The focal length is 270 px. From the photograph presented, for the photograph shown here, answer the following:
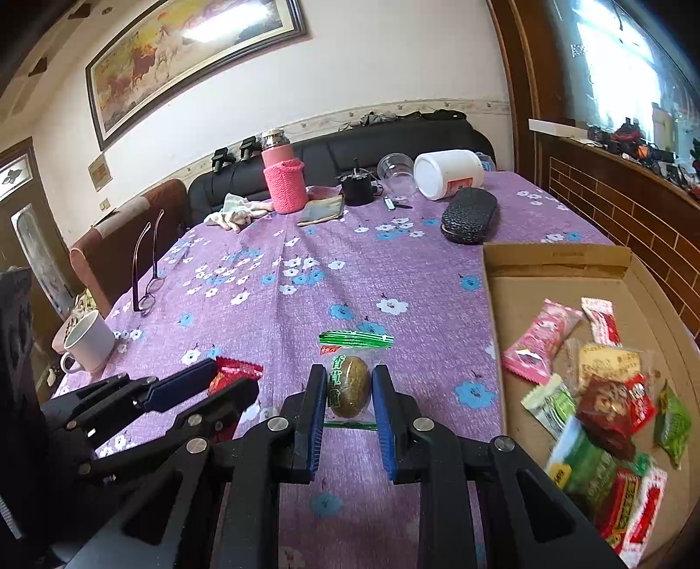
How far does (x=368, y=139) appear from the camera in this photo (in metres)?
1.26

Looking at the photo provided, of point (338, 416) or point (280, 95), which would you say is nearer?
point (338, 416)

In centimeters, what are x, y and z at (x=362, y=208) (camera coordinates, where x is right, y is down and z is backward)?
(3.1, -16.9, -46.9)

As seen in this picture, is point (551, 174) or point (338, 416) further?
point (551, 174)

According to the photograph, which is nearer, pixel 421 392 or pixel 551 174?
pixel 421 392

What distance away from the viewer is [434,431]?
7.5 centimetres

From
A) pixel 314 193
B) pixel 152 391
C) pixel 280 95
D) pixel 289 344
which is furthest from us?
pixel 280 95

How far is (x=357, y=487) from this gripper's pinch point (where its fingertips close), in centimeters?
7.4

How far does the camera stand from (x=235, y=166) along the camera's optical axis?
4.537 ft

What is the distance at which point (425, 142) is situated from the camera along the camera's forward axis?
1.22 metres

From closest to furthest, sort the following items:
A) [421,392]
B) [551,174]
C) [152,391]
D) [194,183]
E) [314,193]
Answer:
1. [152,391]
2. [421,392]
3. [314,193]
4. [551,174]
5. [194,183]

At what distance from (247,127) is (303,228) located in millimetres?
1448

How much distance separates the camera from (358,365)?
0.12m

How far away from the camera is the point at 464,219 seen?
0.29 metres

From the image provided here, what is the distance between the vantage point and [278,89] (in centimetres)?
122.2

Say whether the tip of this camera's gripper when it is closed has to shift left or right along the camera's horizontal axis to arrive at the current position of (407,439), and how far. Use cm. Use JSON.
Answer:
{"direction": "right", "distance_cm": 1.8}

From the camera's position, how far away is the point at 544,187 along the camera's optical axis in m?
0.99

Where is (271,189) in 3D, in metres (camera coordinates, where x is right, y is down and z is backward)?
(-0.156, -0.238, -0.521)

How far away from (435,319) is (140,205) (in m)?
1.71

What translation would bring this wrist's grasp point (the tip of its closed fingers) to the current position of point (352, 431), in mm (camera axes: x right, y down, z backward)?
(4, 49, -33)

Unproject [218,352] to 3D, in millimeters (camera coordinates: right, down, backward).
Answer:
(-130, 51, -251)

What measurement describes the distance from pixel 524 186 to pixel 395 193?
0.28 metres

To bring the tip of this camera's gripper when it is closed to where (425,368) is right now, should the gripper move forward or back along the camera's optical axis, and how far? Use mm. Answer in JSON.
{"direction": "forward", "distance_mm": 59}

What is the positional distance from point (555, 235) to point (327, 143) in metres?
1.35

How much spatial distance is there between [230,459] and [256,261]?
14.13 inches

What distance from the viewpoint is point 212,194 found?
1392 mm

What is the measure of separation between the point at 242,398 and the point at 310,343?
4.16 inches
